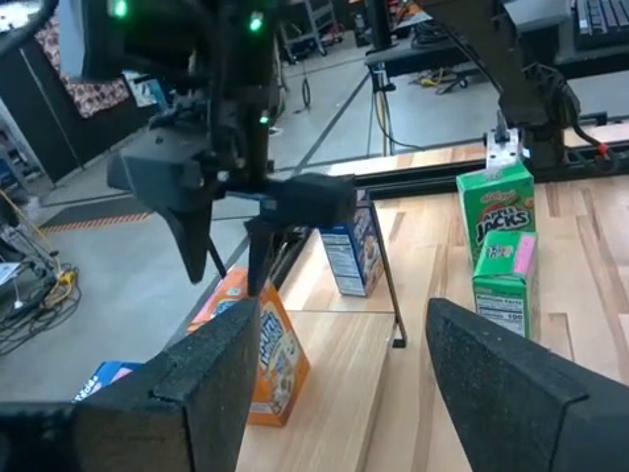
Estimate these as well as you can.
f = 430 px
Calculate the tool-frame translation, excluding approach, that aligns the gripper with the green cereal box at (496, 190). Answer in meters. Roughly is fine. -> The gripper should go 0.19 m to the right and 0.05 m down.
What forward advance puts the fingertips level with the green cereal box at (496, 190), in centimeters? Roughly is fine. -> It's 35 cm.
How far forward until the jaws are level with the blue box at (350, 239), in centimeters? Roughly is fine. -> 38 cm.
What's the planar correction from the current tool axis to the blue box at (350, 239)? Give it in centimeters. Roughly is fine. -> The in-plane displacement from the gripper axis to the blue box at (350, 239) amounts to 4 cm to the right and 11 cm down.
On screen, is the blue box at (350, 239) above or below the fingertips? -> The blue box at (350, 239) appears above the fingertips in the frame.
